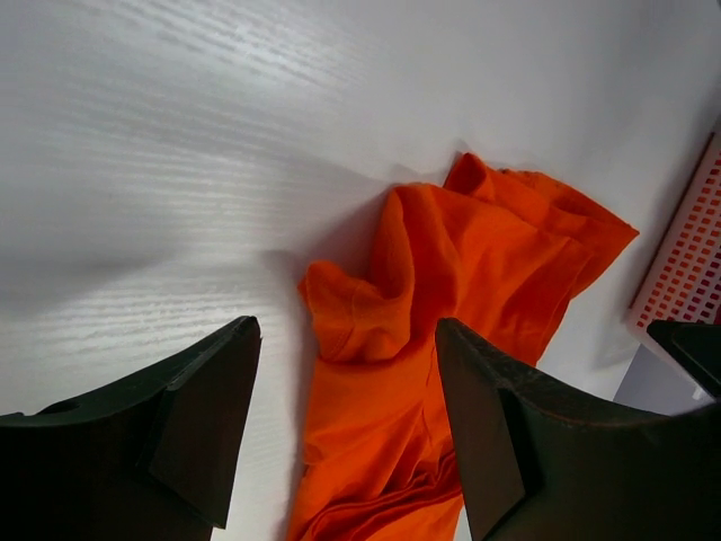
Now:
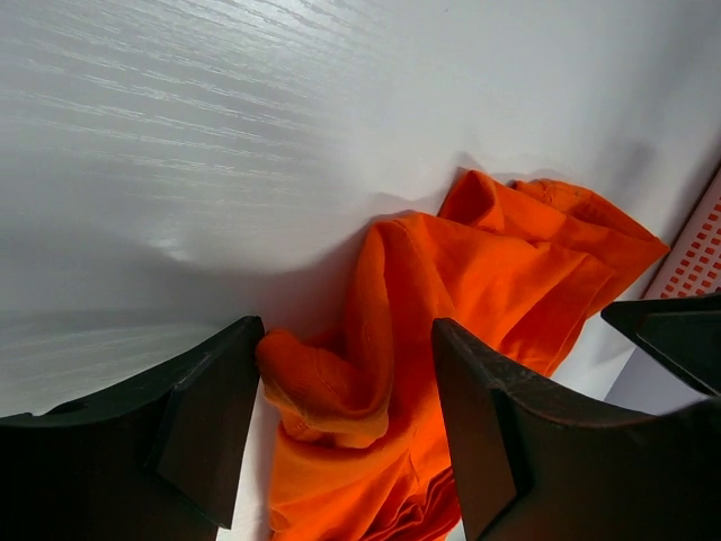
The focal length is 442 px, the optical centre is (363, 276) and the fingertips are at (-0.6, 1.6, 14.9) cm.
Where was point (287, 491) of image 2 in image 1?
[323, 418]
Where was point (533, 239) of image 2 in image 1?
[522, 220]
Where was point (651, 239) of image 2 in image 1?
[624, 225]
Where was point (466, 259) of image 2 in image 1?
[471, 228]
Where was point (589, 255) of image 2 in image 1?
[571, 239]
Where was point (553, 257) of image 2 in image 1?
[541, 239]
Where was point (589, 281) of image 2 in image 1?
[573, 260]
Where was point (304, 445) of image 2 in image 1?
[340, 364]
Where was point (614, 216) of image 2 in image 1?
[590, 207]
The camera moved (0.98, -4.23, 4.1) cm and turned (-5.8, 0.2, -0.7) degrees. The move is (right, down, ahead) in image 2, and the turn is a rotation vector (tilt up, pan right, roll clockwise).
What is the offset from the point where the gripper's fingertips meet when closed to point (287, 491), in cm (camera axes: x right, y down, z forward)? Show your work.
Same point in image 1: (323, 418)
Lens distortion: small
Corrected for the turn = (323, 418) rotated by (5.8, -0.2, 0.7) degrees = (321, 370)
Disparity in y = 370 - 491 = -121 px
Pixels from centre = 370 - 276 = 94 px
Depth = (focal length * move down - pixels from centre * move ahead) / disparity = (442 * (-4.23) - 94 * 4.1) / (-121) = (-1869.66 - 385.4) / (-121) = -2255.06 / (-121) = 18.6 cm
Right of the camera = (x - centre x) * depth / focal length = (287 - 363) * 18.6 / 442 = -3.2 cm
Down from the camera = (y - centre y) * depth / focal length = (491 - 276) * 18.6 / 442 = 9.0 cm
Offset = (right, down, depth) - fingertips = (-3.2, 9.0, 18.6) - (-0.6, 1.6, 14.9) = (-2.6, 7.4, 3.7) cm
Would the fingertips close on that exact spot? no
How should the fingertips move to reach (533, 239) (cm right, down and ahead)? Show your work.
Same point in image 1: (522, 220)
Lens distortion: small
Corrected for the turn = (522, 220) rotated by (5.8, -0.2, 0.7) degrees = (524, 176)
Disparity in y = 176 - 239 = -63 px
Pixels from centre = 176 - 276 = -100 px
Depth = (focal length * move down - pixels from centre * move ahead) / disparity = (442 * (-4.23) - (-100) * 4.1) / (-63) = (-1869.66 - (-410)) / (-63) = -1459.66 / (-63) = 23.2 cm
Right of the camera = (x - centre x) * depth / focal length = (533 - 363) * 23.2 / 442 = 8.9 cm
Down from the camera = (y - centre y) * depth / focal length = (239 - 276) * 23.2 / 442 = -1.9 cm
Offset = (right, down, depth) - fingertips = (8.9, -1.9, 23.2) - (-0.6, 1.6, 14.9) = (9.5, -3.5, 8.3) cm
Would the fingertips close on that exact spot? no
